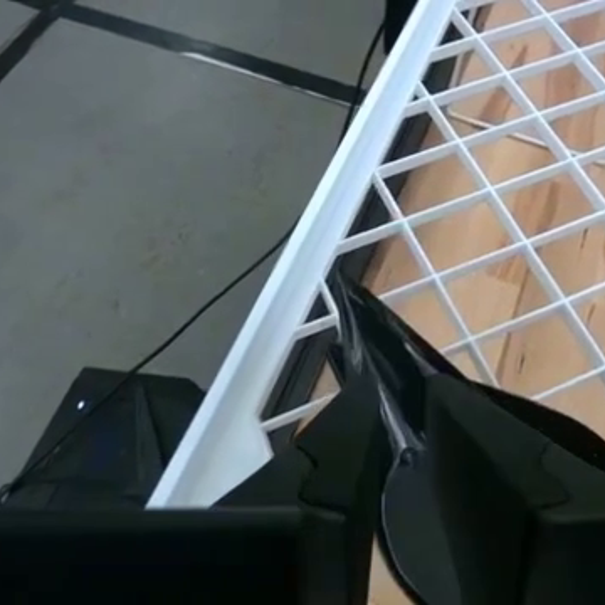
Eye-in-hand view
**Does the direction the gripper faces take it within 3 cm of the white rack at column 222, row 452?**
No

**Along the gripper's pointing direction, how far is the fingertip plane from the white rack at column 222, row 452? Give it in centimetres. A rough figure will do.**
4

